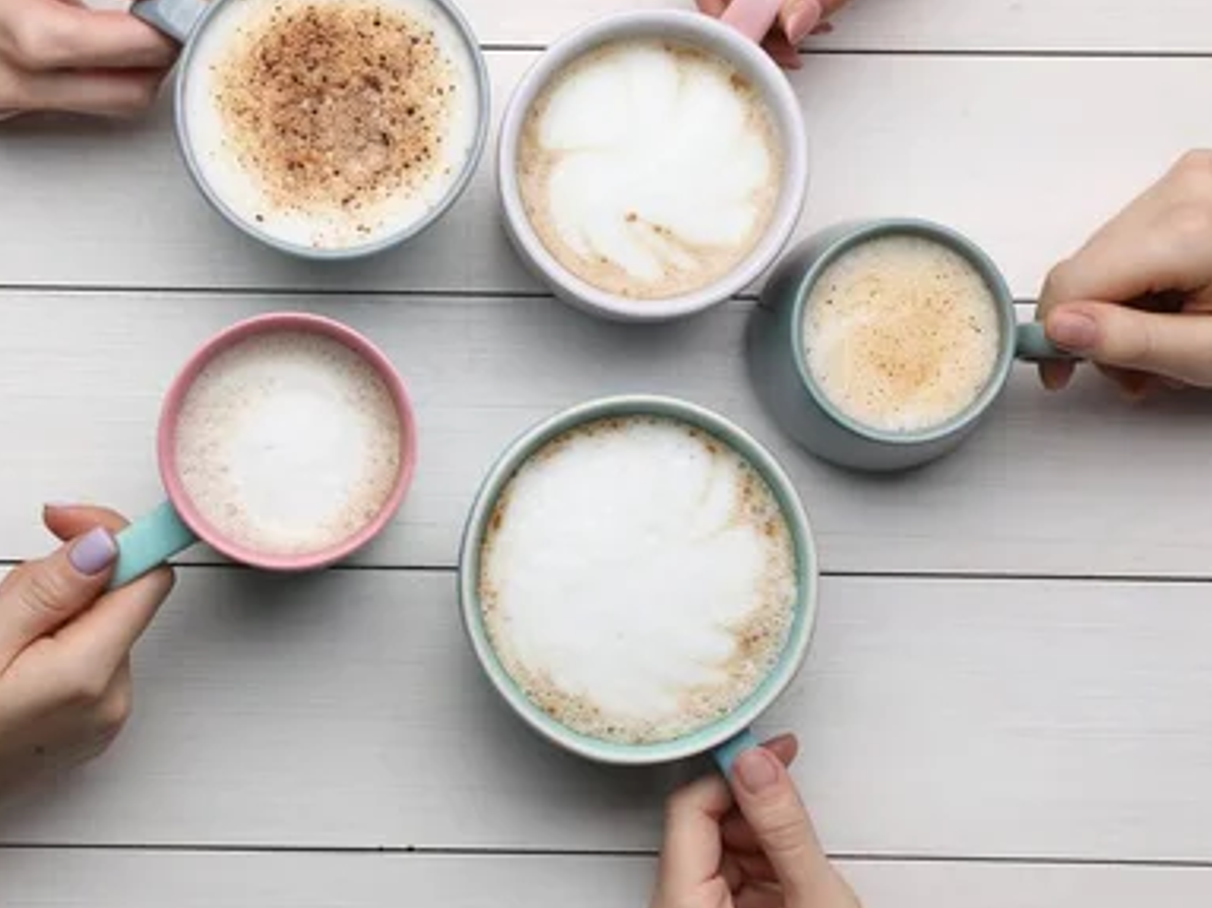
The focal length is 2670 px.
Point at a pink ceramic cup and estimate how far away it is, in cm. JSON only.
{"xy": [181, 504], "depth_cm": 82.0}
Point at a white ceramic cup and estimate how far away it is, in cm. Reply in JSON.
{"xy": [748, 64], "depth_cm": 85.6}
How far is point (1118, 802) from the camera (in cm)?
90.2
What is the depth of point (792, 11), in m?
0.853
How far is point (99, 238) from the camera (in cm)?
90.8
